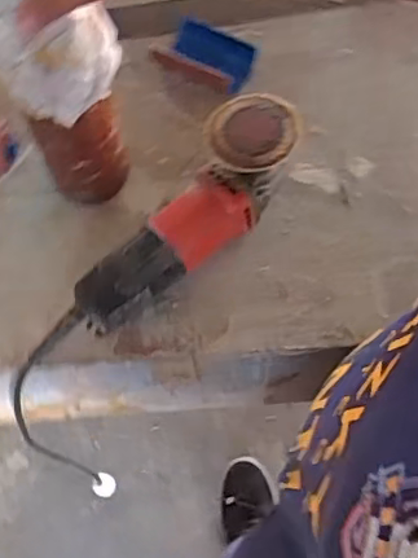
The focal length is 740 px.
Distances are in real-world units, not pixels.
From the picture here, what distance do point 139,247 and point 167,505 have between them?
2.798ft

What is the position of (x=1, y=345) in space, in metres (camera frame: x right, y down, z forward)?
(-0.198, 0.063, 0.693)

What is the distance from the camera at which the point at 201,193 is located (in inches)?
27.44

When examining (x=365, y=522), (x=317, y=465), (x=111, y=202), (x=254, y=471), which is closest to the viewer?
(x=365, y=522)

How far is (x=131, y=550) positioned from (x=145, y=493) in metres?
0.105

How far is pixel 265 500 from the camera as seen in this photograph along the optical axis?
133.3 cm

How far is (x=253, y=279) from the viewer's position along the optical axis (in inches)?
28.31

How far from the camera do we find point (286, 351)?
691mm

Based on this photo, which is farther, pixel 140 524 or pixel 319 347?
pixel 140 524

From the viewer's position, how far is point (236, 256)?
28.74 inches

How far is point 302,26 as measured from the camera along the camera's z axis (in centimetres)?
83.1

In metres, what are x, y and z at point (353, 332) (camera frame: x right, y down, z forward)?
(0.133, 0.049, 0.692)

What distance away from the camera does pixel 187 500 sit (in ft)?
4.606

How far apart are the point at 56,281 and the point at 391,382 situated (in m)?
0.427

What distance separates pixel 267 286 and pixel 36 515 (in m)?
0.872

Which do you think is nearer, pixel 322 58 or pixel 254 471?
pixel 322 58

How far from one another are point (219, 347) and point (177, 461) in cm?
77.6

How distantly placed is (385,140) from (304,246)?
0.152 meters

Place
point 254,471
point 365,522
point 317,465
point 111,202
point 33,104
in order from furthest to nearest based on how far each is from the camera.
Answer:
1. point 254,471
2. point 111,202
3. point 33,104
4. point 317,465
5. point 365,522

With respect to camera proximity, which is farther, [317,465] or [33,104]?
[33,104]

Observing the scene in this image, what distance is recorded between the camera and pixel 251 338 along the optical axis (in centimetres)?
69.5

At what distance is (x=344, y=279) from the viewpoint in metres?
0.712

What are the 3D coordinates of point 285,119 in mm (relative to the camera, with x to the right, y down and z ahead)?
(69, -145, 670)
